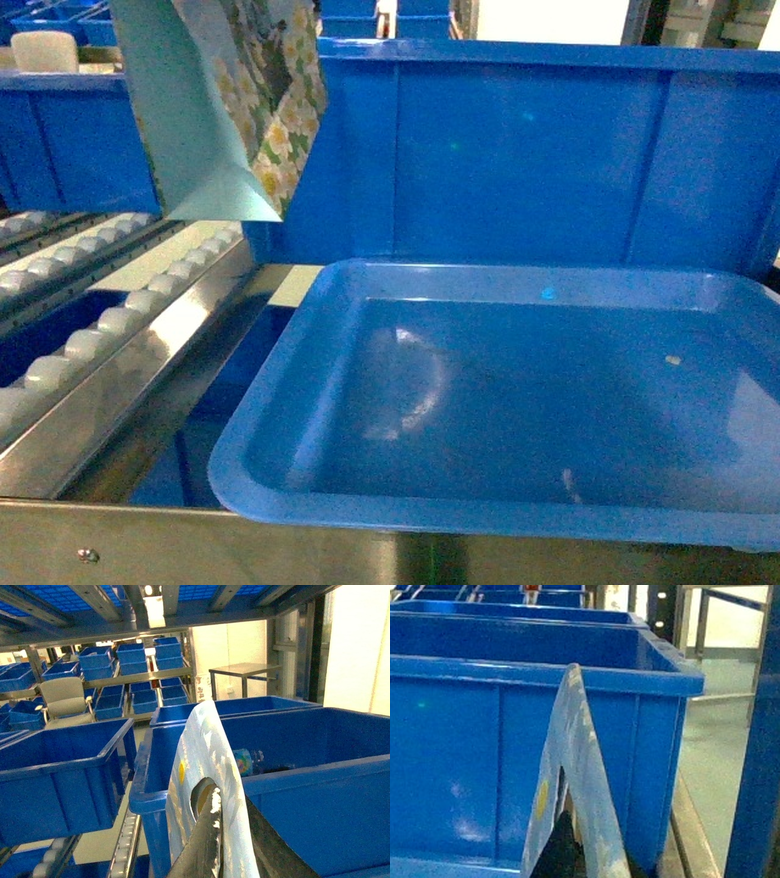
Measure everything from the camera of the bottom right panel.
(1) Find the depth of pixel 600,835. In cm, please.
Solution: roughly 8.2 cm
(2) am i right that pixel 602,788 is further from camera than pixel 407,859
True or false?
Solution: false
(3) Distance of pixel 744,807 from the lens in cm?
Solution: roughly 27.1 cm
